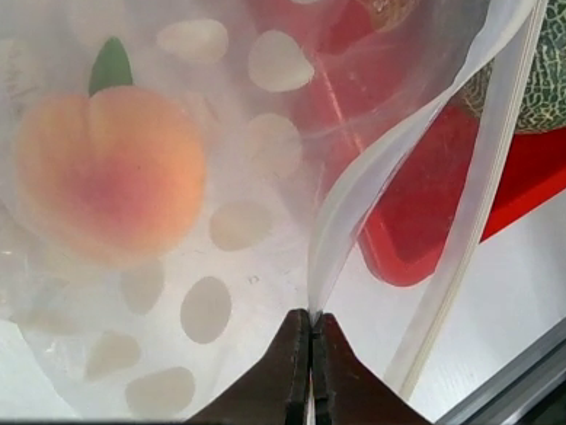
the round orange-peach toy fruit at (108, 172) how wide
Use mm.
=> 96 millimeters
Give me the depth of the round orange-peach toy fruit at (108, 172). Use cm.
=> 29.9 centimeters
